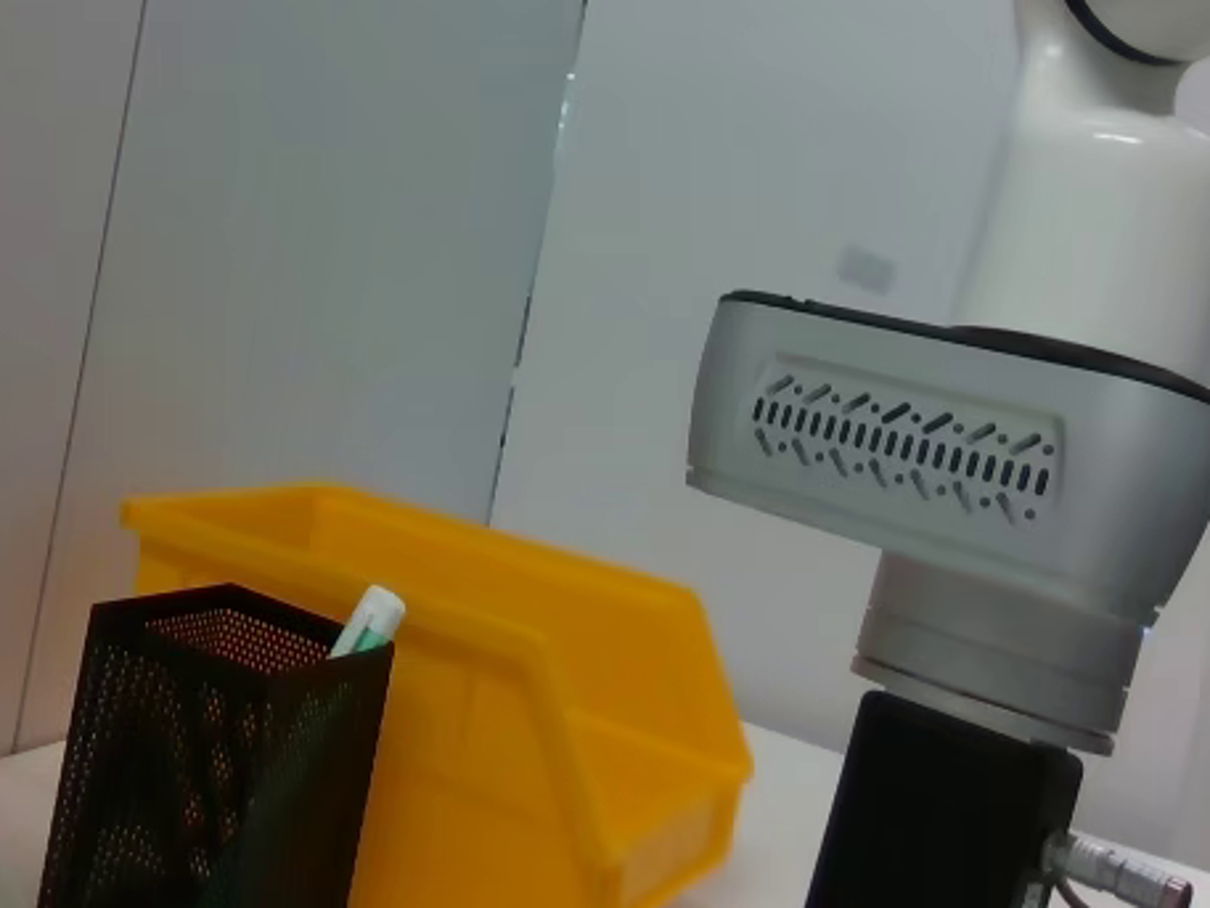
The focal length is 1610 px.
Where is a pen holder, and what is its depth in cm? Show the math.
Location: (221, 750)
Endpoints: (71, 735), (365, 789)
Apparent span = sqrt((365 - 71)**2 + (789 - 735)**2) = 299 px
Real span ~ 9.5 cm
Distance = focal length * real span / apparent span = 1610 * 9.5 / 299 = 51.2 cm
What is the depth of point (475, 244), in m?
0.94
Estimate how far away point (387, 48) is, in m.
0.82
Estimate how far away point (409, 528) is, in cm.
69.7
